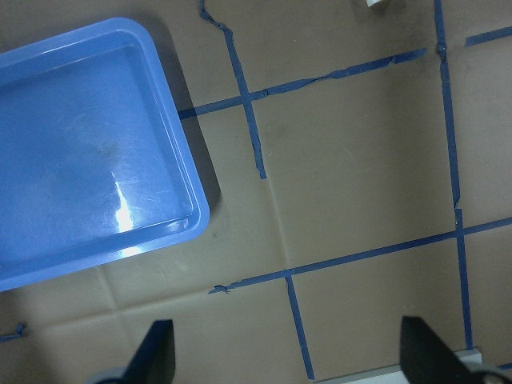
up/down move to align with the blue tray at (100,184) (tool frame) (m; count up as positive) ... 0.033
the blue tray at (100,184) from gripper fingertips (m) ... 0.381
